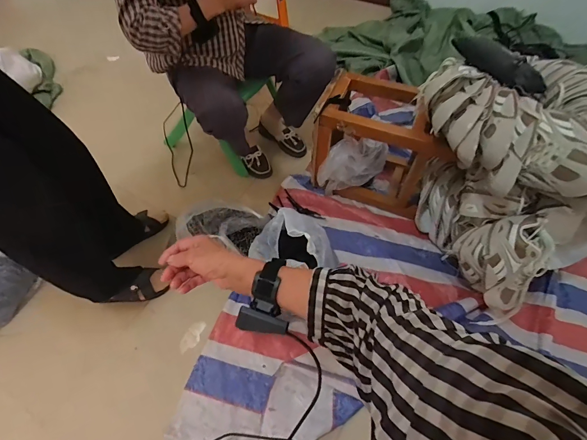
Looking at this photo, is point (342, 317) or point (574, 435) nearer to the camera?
point (574, 435)

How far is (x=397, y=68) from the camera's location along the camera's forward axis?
143.0 cm

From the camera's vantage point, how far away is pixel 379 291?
14.72 inches

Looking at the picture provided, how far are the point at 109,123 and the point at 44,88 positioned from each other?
1.279ft

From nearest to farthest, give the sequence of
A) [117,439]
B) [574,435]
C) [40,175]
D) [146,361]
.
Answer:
[574,435] < [40,175] < [117,439] < [146,361]

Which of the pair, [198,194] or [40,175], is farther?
[198,194]

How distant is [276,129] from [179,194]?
427mm

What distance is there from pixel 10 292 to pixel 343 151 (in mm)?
1007

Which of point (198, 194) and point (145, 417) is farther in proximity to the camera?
point (198, 194)

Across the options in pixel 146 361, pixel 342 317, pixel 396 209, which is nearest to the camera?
pixel 342 317

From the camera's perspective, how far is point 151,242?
1000 mm

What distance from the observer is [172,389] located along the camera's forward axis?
789mm

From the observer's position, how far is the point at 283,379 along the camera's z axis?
78.8 cm

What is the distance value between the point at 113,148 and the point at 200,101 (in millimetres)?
1325

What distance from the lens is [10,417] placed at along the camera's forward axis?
2.514ft

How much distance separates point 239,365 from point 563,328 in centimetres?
79.9

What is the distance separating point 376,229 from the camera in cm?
103.1

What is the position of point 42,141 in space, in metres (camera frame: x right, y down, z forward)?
(-0.490, -0.153, 0.636)

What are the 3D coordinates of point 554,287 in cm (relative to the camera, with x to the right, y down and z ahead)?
(68.9, 17.9, 86.0)

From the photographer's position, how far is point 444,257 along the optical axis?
3.026 feet

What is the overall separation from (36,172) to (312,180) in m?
0.747

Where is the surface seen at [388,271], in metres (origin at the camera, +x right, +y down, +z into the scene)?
(0.276, 0.151, 0.950)

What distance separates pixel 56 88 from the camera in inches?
58.69
